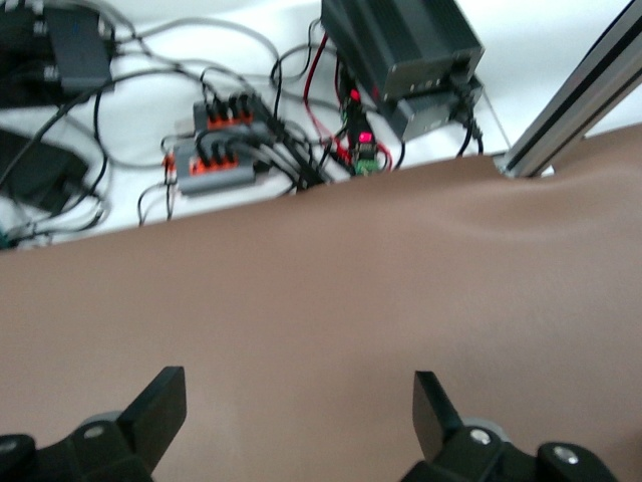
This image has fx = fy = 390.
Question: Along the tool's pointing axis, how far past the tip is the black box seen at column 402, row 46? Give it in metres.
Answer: 0.306 m

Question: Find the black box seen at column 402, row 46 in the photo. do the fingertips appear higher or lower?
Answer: lower

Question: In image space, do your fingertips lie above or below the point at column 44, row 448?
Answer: above

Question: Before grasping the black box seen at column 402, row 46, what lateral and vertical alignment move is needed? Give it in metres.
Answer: right: 0.100 m and up: 0.265 m

